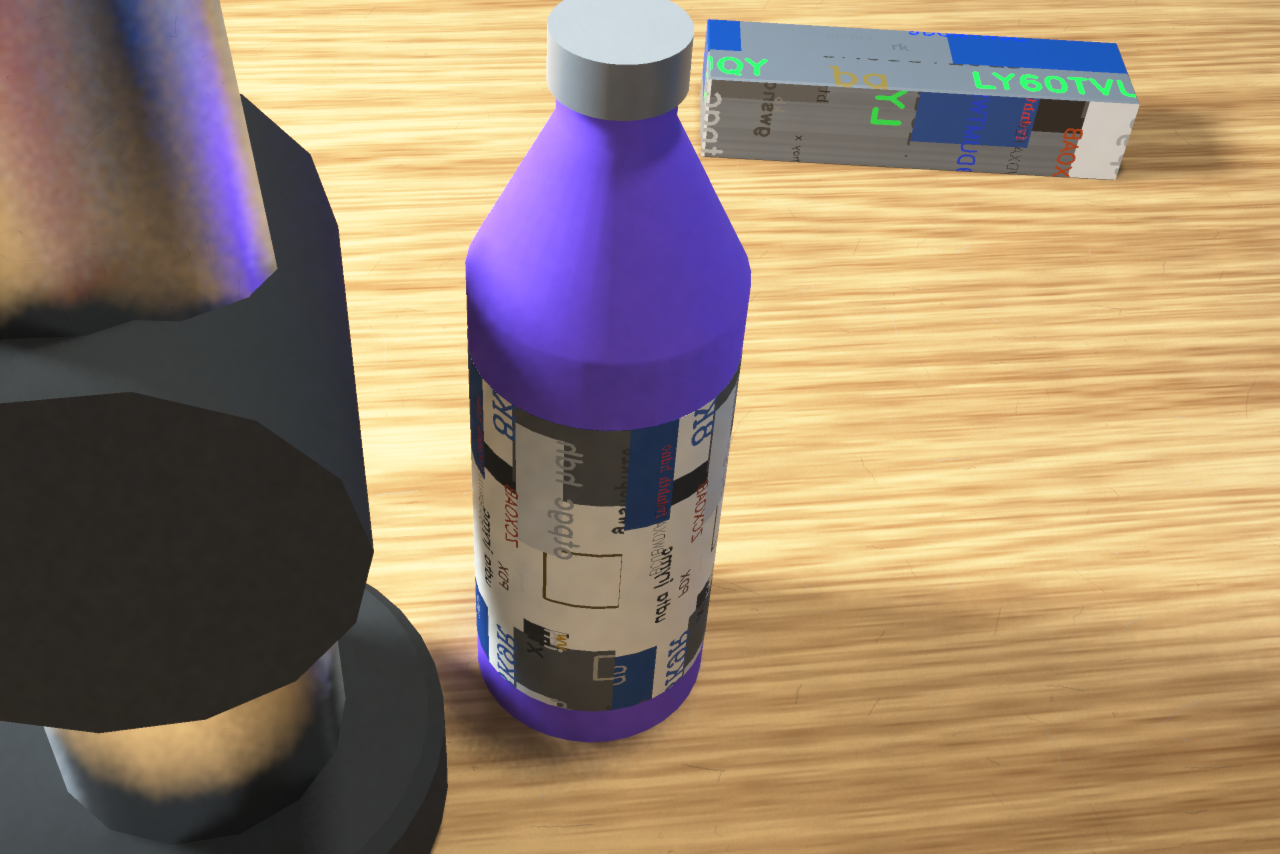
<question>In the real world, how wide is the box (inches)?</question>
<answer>2.3</answer>
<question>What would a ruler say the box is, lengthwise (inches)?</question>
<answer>6.9</answer>
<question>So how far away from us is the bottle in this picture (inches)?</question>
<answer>13.4</answer>
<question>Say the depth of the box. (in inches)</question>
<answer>24.5</answer>
